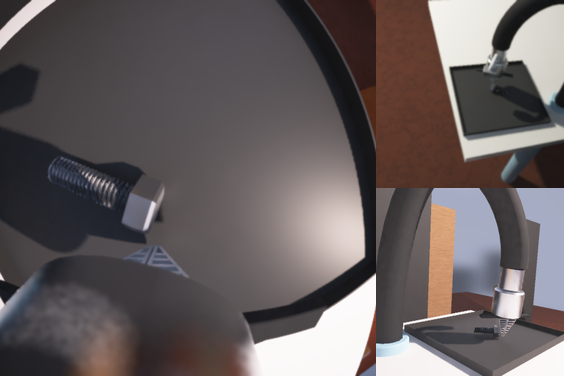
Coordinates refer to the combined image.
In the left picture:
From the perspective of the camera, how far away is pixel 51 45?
9.3cm

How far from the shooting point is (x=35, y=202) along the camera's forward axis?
11.0 centimetres

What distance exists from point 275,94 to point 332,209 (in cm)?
8.0

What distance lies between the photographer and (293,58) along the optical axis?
91mm

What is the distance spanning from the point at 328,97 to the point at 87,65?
0.501ft

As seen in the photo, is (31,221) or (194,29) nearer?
(194,29)

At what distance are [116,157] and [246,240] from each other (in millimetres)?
87

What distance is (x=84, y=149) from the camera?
0.340ft

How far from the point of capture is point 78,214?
0.360 feet

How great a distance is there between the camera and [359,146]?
96 mm

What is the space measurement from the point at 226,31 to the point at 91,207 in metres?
0.13

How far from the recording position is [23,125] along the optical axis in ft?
0.34

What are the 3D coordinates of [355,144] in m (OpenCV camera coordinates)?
(0.112, -0.029, 0.096)

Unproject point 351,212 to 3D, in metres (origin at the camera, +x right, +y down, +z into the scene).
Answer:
(0.113, 0.017, 0.103)

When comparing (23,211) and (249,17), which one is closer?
(249,17)

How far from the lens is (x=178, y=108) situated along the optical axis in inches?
3.89
